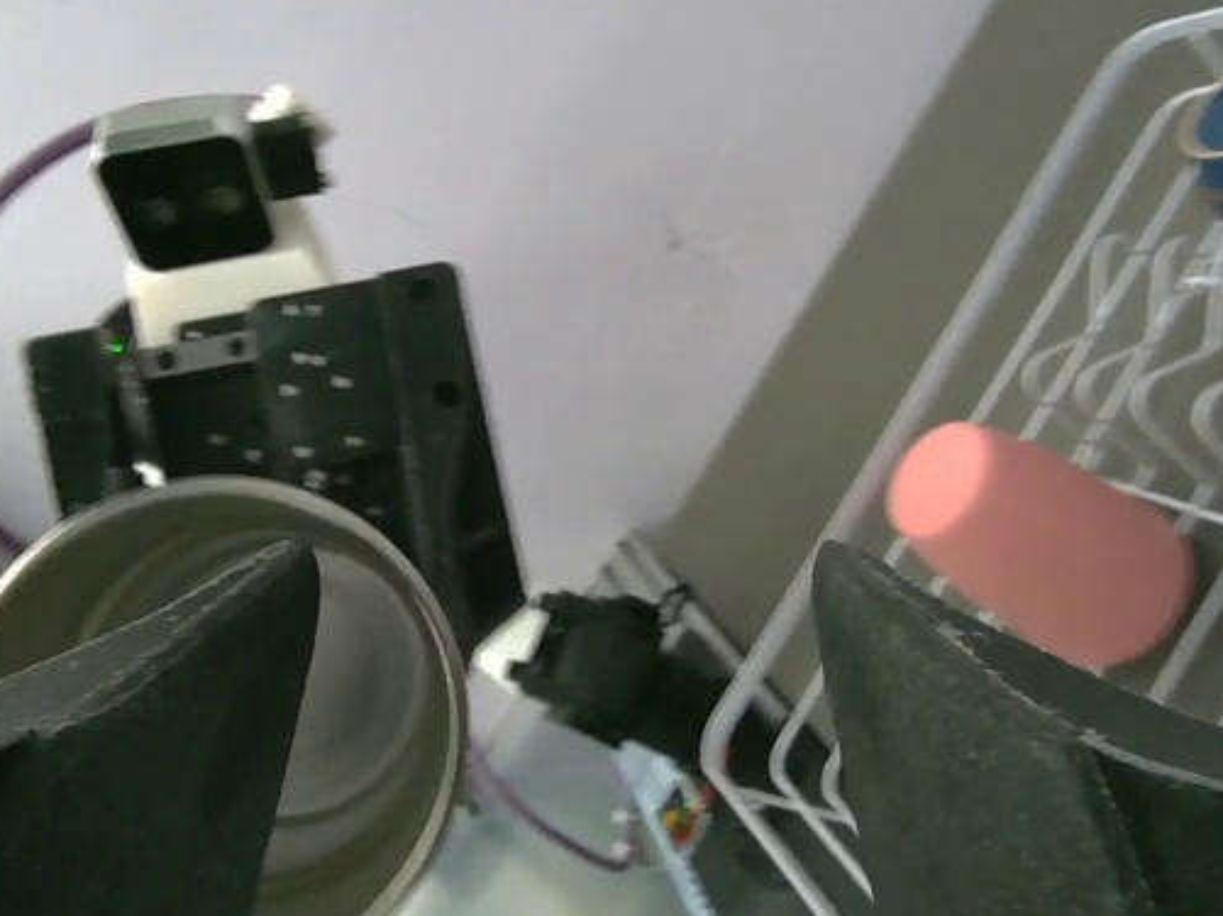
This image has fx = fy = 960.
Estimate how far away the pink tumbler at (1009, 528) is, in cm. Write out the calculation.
True span ≈ 13.0 cm
Opposite edges: (896, 466), (1178, 621)
Apparent span = √((1178 - 896)² + (621 - 466)²) = 322 px
Distance from the camera = focal length × true span / apparent span = 960 × 13.0 / 322 = 38.8 cm
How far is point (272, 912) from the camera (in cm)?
15.6
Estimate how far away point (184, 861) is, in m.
0.098
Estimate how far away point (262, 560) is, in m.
0.130
